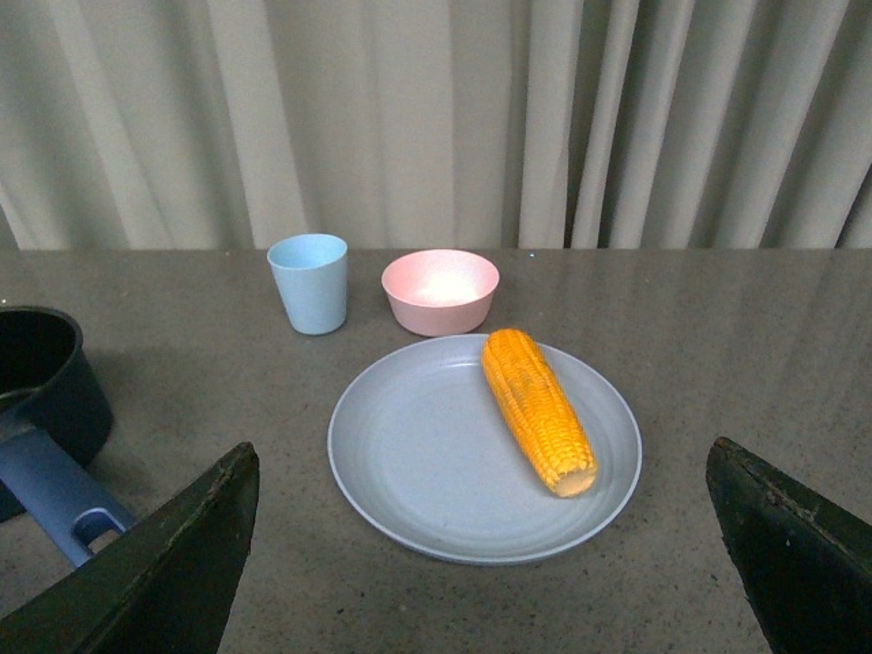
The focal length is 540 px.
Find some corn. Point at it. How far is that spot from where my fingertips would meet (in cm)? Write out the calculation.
Where the fingertips would meet: at (478, 455), depth ~ 10.0 cm
Corn: at (540, 409), depth ~ 38.4 cm
Forward = object depth - fingertip depth = 38.4 - 10.0 = 28.4 cm
Right of the fingertips ~ 6.6 cm
Down from the fingertips ~ 3.1 cm
Distance = sqrt(forward**2 + right**2 + down**2) = sqrt(28.4**2 + 6.6**2 + 3.1**2) = 29.3 cm
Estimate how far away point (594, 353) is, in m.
0.524
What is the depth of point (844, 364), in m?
0.509
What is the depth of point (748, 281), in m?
0.645
